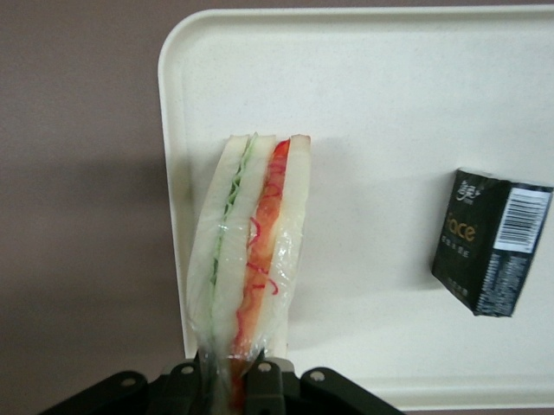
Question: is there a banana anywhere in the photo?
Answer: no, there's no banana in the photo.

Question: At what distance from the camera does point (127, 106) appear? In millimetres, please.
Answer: 208

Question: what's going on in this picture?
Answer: a black gripper is at a wrapped sandwich on a white tray, with a small dark box with a barcode lying off to the right.

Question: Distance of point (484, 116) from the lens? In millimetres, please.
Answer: 210

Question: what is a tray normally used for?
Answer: it's normally used for carrying or holding food and other items.

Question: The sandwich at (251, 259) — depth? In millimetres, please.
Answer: 130

